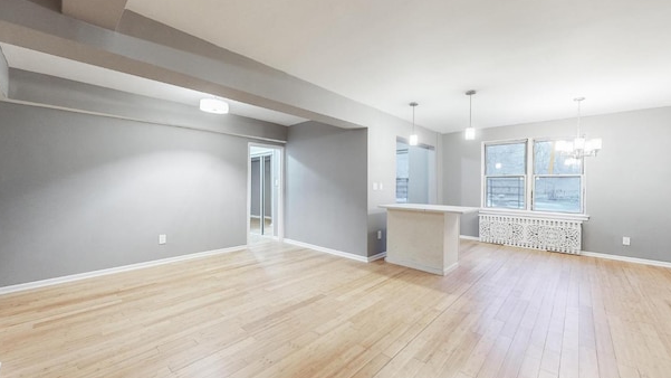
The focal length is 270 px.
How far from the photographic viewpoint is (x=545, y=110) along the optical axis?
15.1 ft

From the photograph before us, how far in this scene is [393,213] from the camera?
4396mm

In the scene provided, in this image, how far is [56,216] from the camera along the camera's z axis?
346 centimetres

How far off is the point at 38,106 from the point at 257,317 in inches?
145

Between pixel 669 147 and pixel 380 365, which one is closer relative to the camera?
pixel 380 365

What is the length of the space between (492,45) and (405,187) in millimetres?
5676

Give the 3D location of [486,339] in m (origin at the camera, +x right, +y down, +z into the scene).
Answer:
(1.27, 1.26, 2.31)

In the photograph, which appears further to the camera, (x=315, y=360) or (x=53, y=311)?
(x=53, y=311)

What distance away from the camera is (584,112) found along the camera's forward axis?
469 cm

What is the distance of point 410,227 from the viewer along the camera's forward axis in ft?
13.8

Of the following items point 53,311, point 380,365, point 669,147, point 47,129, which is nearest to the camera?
point 380,365

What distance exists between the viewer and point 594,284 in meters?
3.53

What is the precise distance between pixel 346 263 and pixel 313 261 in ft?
1.85

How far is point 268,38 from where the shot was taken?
238cm

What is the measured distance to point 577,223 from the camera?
4.88 meters

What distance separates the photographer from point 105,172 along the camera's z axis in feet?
12.5

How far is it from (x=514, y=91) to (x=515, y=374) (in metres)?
3.35

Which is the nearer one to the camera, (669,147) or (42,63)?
(42,63)

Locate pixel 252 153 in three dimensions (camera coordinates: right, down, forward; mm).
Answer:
(-2364, -1012, 7769)

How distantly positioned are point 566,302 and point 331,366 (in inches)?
110

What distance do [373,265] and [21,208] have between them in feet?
15.0

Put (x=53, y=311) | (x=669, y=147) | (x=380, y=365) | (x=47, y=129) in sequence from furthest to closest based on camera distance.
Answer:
1. (x=669, y=147)
2. (x=47, y=129)
3. (x=53, y=311)
4. (x=380, y=365)

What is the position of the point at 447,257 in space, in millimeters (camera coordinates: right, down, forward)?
(1607, 986, 3935)
